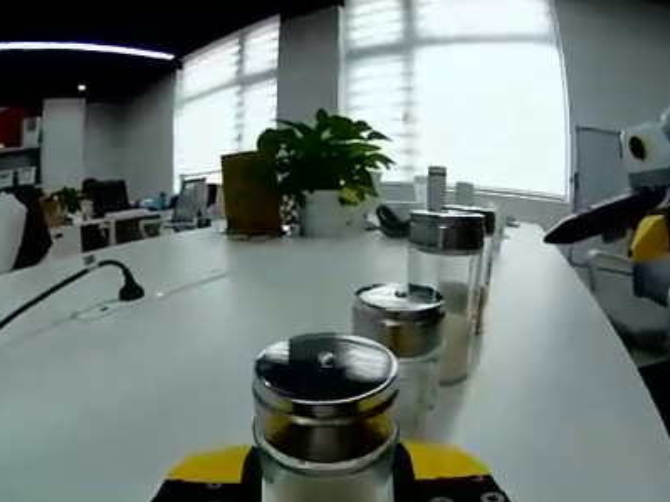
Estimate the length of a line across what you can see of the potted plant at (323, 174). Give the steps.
Real size ≈ 30.0 cm
Endpoints: (283, 195), (379, 146)
Apparent size = √((379 − 283)² + (195 − 146)²) = 108 px
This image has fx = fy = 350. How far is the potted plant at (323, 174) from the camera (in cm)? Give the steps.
Distance = focal length × real size ÷ apparent size = 350 × 30.0 ÷ 108 = 97.2 cm
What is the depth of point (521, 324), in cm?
35.1
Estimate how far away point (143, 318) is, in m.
0.368
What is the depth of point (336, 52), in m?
2.411
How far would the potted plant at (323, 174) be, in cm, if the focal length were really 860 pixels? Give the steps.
Distance = focal length × real size ÷ apparent size = 860 × 30.0 ÷ 108 = 238.9 cm
